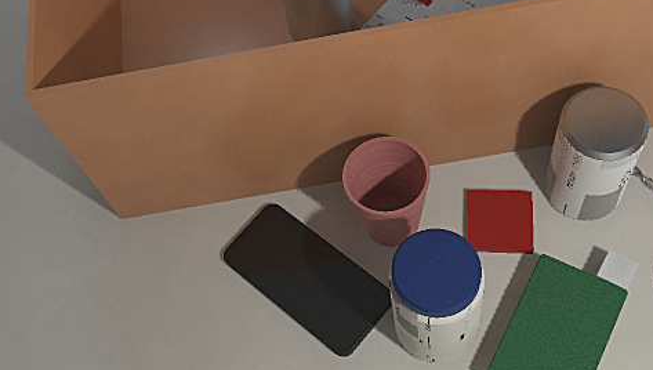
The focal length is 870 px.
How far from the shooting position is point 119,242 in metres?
0.809

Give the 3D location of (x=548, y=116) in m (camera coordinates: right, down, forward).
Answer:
(0.193, -0.059, 0.754)

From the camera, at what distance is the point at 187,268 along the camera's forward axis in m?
0.789

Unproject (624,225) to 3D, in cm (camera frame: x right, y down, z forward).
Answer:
(25.9, 3.5, 76.0)

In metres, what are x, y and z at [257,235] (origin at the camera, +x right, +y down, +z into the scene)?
(-0.063, 0.046, 0.787)

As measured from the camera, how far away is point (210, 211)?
81.2cm

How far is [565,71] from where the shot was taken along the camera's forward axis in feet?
2.267

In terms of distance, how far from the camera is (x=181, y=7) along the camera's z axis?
36.20 inches

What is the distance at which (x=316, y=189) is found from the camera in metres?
0.809

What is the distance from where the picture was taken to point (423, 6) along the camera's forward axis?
0.871m

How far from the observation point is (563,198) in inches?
29.23

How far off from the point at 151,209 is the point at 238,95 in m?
0.200

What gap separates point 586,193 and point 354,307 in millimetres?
215

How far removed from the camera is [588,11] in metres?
0.624
